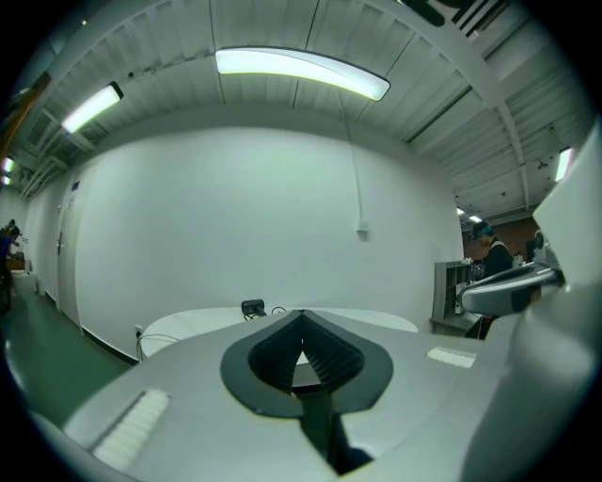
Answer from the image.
I'm wondering how far the spot at column 339, row 242 is from the spot at column 252, row 308. Give it in mm. Use a full sentence.
Answer:
The straight-line distance between the spot at column 252, row 308 and the spot at column 339, row 242 is 694 millimeters.
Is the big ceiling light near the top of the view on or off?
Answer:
On
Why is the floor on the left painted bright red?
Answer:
The floor on the left is green, not red.
From where the camera stands, is the spot at column 381, row 116 or the white wall at column 236, row 217 closer? Use a full sentence.
Answer:
Of the spot at column 381, row 116 and the white wall at column 236, row 217, the one in front from the camera's view is the white wall at column 236, row 217.
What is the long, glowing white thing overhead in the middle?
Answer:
A ceiling light
I want the depth gap: how far behind the spot at column 252, row 308 is the spot at column 223, row 138, in mm? Use a full sentence.
Answer:
Measured from the camera, the spot at column 223, row 138 sits behind the spot at column 252, row 308 by 295 millimeters.
